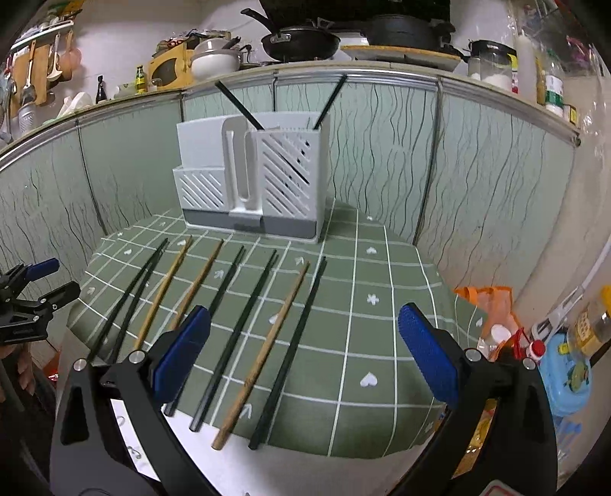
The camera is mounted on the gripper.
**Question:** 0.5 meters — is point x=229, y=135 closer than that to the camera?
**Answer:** yep

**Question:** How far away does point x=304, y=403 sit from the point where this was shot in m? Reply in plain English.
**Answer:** 0.159 meters from the camera.

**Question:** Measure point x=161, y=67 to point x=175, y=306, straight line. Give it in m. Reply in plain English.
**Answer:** They're about 1.360 meters apart.

